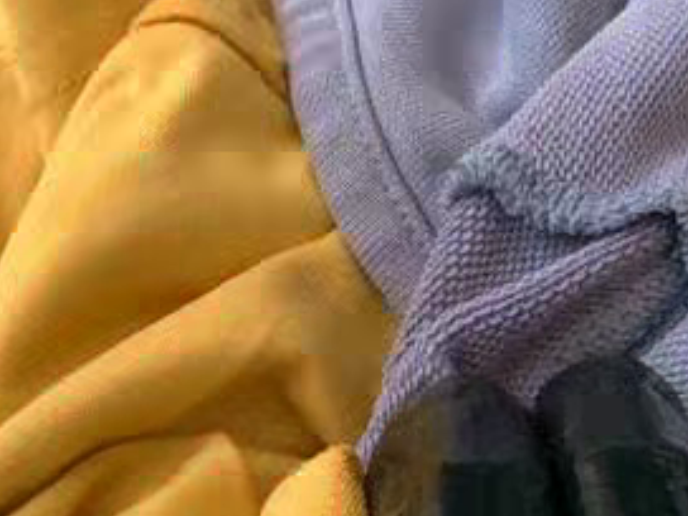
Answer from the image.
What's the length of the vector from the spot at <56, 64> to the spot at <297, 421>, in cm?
about 5.3 cm
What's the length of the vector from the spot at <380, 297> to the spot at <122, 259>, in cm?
about 2.8 cm
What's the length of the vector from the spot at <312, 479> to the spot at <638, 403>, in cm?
about 3.2 cm
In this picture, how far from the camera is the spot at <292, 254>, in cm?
about 11.6 cm
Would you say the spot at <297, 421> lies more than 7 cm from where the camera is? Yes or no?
yes
